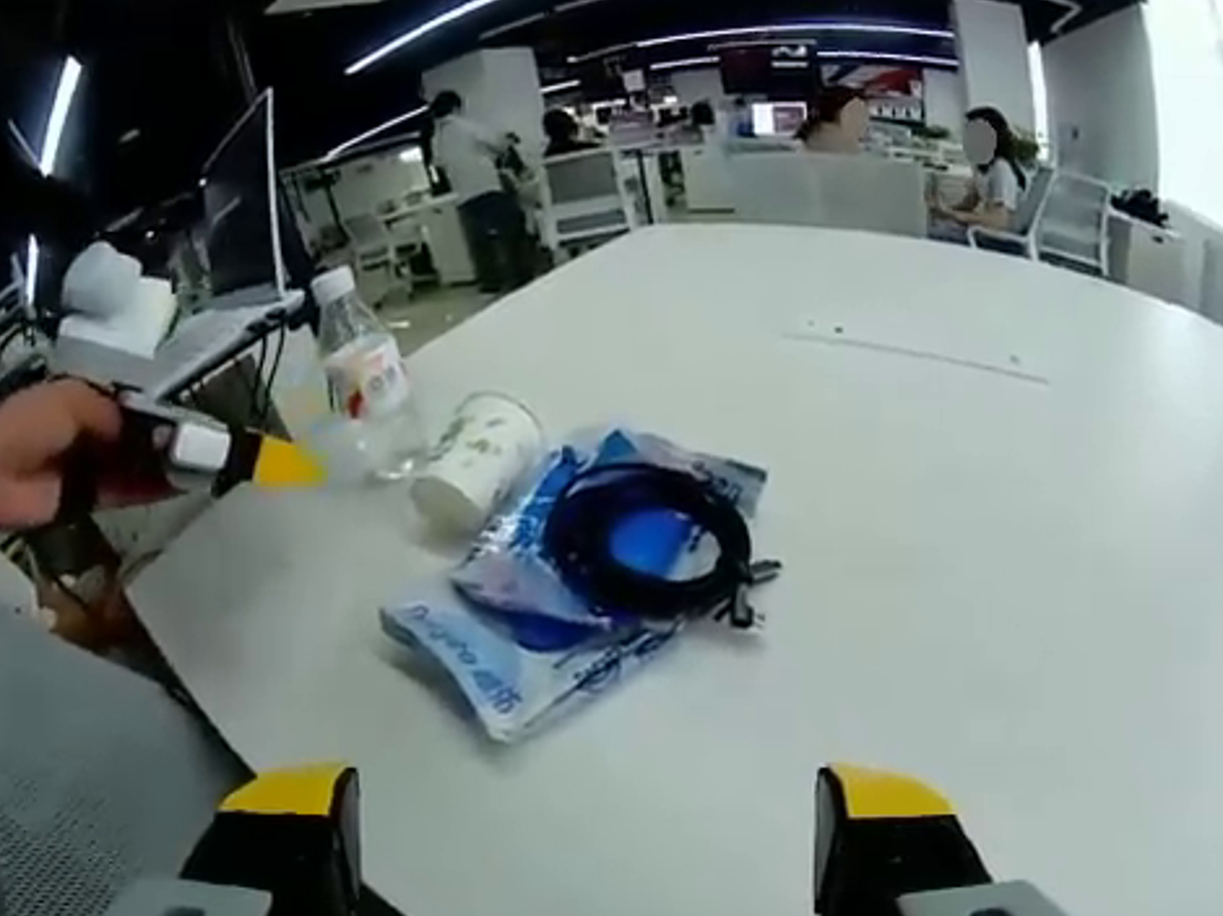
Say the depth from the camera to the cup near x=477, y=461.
About 33.9 centimetres

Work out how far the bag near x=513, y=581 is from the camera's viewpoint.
About 27.1 centimetres

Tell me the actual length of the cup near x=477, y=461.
About 9.9 centimetres

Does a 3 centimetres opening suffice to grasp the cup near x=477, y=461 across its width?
Nope

